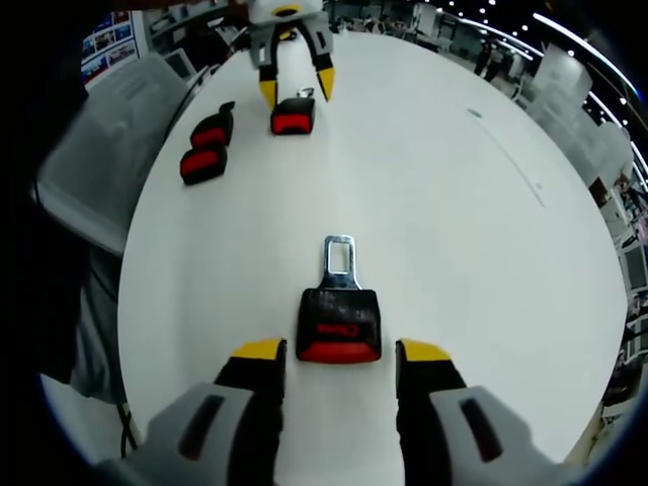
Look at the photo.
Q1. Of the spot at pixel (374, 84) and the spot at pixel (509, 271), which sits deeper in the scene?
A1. The spot at pixel (374, 84)

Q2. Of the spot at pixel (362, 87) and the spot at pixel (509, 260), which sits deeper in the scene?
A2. The spot at pixel (362, 87)

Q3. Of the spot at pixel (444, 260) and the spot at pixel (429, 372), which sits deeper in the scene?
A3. The spot at pixel (444, 260)

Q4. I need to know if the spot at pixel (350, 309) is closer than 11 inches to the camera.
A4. Yes

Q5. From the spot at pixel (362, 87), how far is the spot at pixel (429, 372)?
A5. 17.1 inches

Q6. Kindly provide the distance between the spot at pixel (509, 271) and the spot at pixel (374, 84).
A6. 15.9 inches

